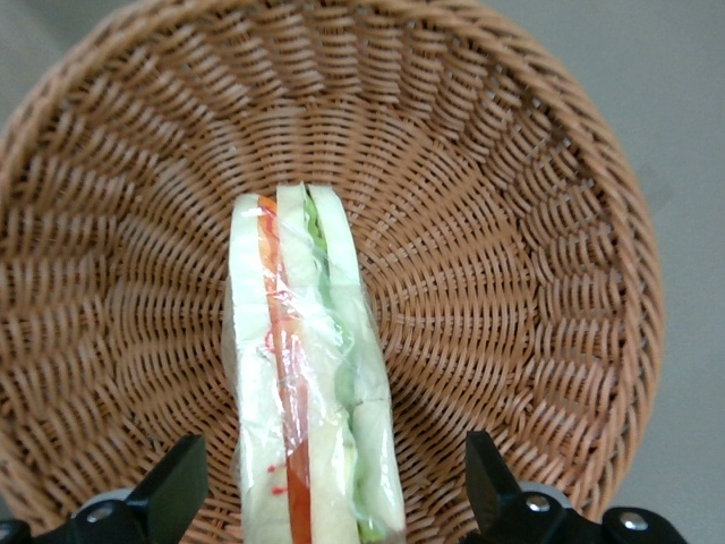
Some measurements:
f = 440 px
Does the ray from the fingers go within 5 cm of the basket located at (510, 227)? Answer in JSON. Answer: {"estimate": false}
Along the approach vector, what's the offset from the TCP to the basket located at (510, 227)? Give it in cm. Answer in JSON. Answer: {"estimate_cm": 7.1}
